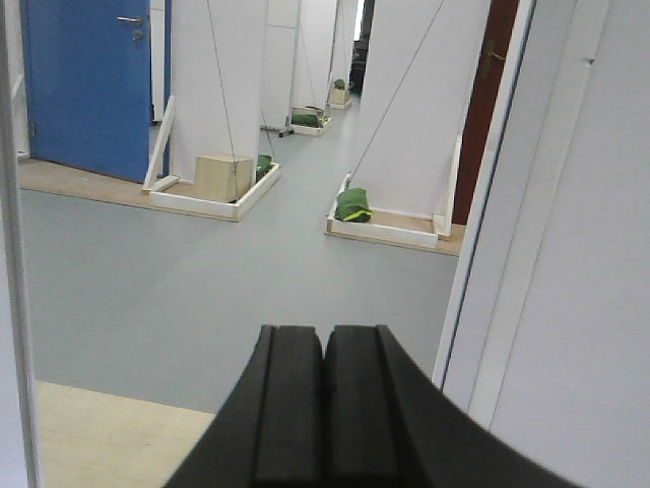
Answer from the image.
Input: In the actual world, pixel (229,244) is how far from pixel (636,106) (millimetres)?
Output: 2259 millimetres
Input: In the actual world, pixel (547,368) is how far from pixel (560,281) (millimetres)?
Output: 102 millimetres
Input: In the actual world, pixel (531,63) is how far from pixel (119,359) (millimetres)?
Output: 1522 millimetres
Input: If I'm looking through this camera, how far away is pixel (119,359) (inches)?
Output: 63.0 inches
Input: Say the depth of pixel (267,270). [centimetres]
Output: 233.5 centimetres
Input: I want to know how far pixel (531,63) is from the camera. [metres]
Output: 0.459 metres
